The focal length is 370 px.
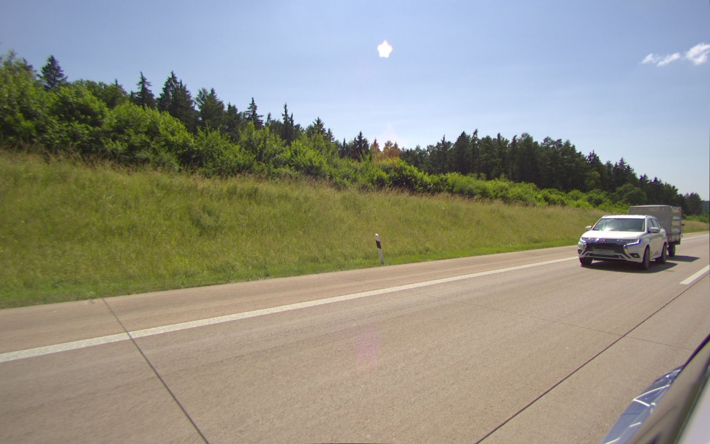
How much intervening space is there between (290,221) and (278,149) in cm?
1064

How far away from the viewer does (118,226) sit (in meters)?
11.5

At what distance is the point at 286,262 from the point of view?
10.9m

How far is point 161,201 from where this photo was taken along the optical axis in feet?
44.5

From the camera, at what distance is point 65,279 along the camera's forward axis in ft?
27.8

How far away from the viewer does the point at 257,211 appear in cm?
1556

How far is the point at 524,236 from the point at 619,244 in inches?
518

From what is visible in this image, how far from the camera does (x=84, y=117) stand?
1626 cm

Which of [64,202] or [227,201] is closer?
[64,202]

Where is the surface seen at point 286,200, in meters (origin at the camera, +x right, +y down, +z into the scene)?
(-3.02, -0.79, 17.20)

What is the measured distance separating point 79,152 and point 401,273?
14595 millimetres

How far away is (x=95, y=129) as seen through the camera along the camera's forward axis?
642 inches

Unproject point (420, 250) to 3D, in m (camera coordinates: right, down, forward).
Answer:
(3.17, 1.43, 16.66)

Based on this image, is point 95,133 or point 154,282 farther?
point 95,133

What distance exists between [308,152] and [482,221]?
1230cm

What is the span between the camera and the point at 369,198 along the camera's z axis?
2085 centimetres

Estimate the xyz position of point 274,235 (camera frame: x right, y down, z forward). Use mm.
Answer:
(-2931, 666, 14202)

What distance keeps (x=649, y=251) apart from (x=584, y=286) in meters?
5.19

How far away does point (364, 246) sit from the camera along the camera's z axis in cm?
1506

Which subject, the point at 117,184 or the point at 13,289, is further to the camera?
the point at 117,184

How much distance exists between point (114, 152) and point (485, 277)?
647 inches

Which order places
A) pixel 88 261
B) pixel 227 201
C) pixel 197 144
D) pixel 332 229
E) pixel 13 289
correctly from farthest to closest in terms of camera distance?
pixel 197 144, pixel 332 229, pixel 227 201, pixel 88 261, pixel 13 289

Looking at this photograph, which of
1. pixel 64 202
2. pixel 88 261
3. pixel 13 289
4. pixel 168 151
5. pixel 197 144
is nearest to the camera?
pixel 13 289
